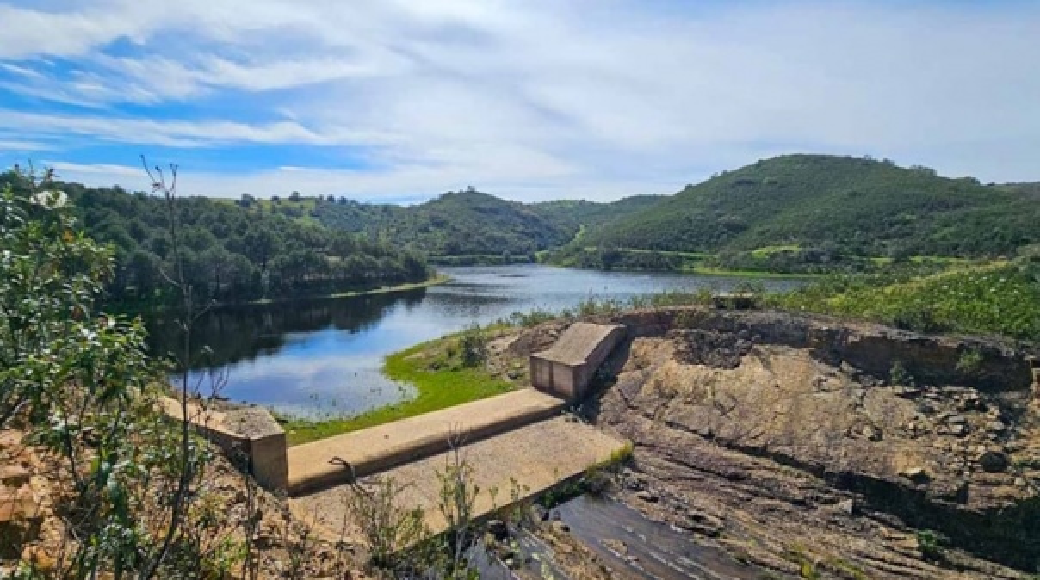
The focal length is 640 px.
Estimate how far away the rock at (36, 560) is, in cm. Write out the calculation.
Endpoints: (20, 562), (56, 562)
True size ≈ 33.2 cm
Size in pixels = 56 - 20 = 36 px
Depth = focal length · true size / size in pixels = 640 · 33.2 / 36 = 590.2 cm
